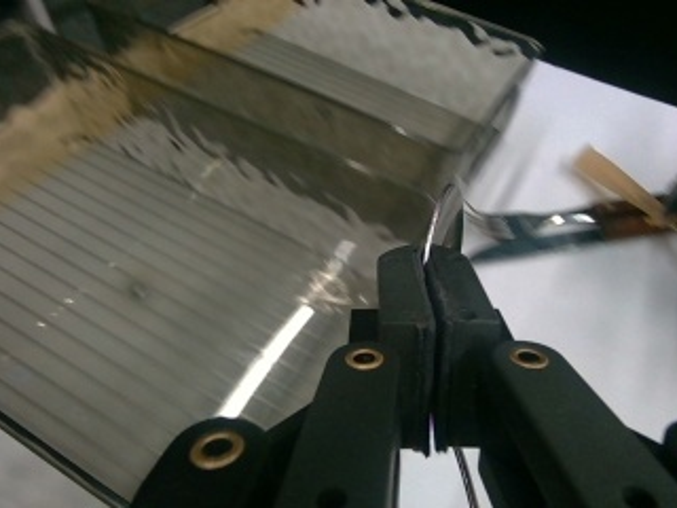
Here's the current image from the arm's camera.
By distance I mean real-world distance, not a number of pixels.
<question>How far off is the spot at 106,403 from the spot at 466,161? No need to be exact.</question>
<answer>8 inches.</answer>
<question>How far off is the spot at 45,422 from the spot at 341,477? No need to be exact.</question>
<answer>8 inches.</answer>
<question>How far off is the spot at 168,206 from the spot at 597,333? No need to be exact.</question>
<answer>10 inches.</answer>
<question>which is nearer, the spot at 341,477 or the spot at 481,329</question>
<answer>The spot at 341,477.</answer>
<question>Estimate the camera's range to the spot at 168,206. No need to be exact.</question>
<answer>11 inches.</answer>
